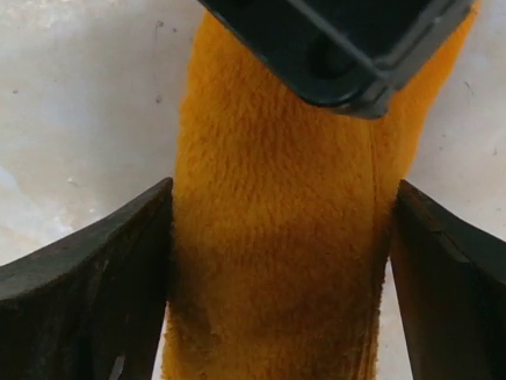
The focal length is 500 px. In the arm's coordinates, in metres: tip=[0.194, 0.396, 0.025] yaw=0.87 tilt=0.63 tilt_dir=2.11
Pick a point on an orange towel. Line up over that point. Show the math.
Orange towel: at (289, 170)
Where the gripper would land: (285, 187)
Offset right in the image ≈ -0.007 m
Offset up in the image ≈ 0.021 m
Image right, in the arm's axes = (cos(yaw), sin(yaw)) = (cos(0.87), sin(0.87)) = (0.645, 0.764)
Image up, in the arm's axes = (-sin(yaw), cos(yaw)) = (-0.764, 0.645)
Move = offset right * image right + offset up * image up = -0.007 * (0.645, 0.764) + 0.021 * (-0.764, 0.645) = (-0.021, 0.008) m
New position = tip + move = (0.194, 0.396) + (-0.021, 0.008) = (0.173, 0.404) m
Length of the move = sqrt((-0.021)^2 + 0.008^2) = 0.022 m
Lined up to begin with (within 0.02 m)? 0.022 >= 0.02, so no
